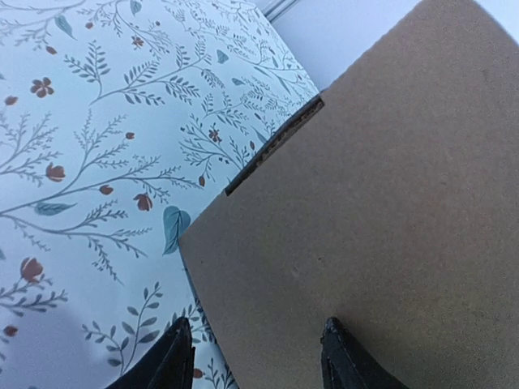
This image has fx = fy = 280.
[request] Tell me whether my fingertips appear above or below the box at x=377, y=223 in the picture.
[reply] Below.
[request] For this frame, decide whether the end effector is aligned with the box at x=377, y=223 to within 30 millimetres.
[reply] No.
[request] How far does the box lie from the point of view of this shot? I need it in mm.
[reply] 76 millimetres.
